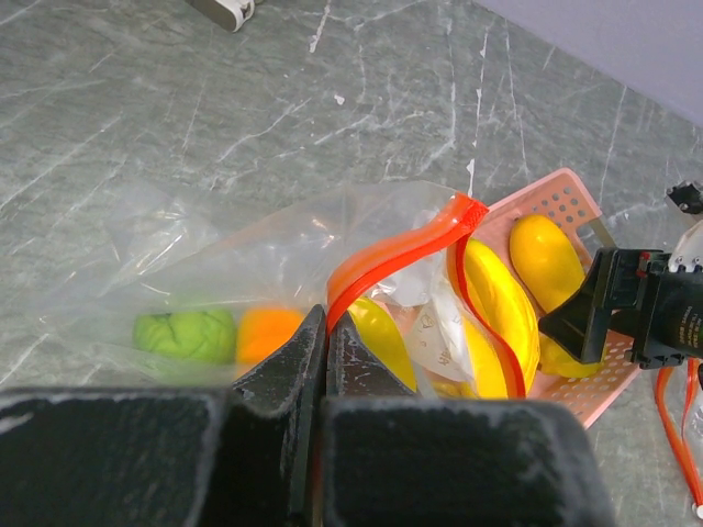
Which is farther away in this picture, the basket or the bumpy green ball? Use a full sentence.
Comparing the basket with the bumpy green ball, the object at greater depth is the basket.
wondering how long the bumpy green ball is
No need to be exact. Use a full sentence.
Measured along its longest side, the bumpy green ball is about 3 inches.
